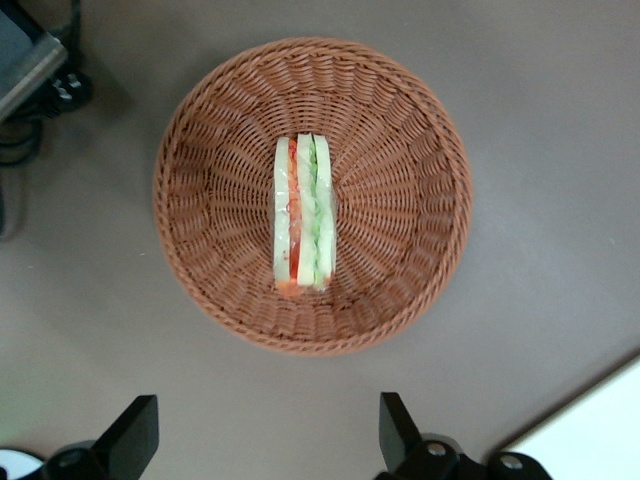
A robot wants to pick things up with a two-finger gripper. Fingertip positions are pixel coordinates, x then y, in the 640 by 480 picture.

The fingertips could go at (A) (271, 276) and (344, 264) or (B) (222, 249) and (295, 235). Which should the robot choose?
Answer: A

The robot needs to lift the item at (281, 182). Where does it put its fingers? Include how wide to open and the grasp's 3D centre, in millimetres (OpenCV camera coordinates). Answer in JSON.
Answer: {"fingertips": [[256, 257], [354, 236]], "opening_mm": 82, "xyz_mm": [-15, 2, 314]}

